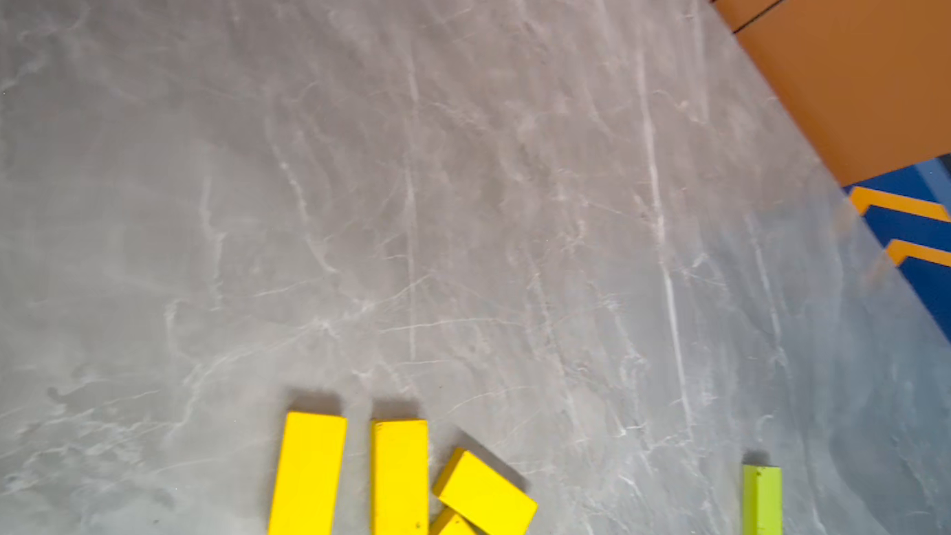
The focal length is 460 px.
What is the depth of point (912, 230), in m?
0.490
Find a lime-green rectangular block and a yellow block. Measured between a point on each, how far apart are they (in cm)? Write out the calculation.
Lime-green rectangular block: pixel (762, 480), depth ≈ 37.5 cm
Yellow block: pixel (313, 434), depth ≈ 23.4 cm
Gap in the image plane ≈ 32.6 cm
Depth gap = 37.5 - 23.4 = 14.1 cm
Straight-line distance = sqrt(gap in the image plane^2 + depth gap^2) = sqrt(32.6^2 + 14.1^2) = 35.5 cm
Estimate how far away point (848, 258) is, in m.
0.477
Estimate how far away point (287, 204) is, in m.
0.251
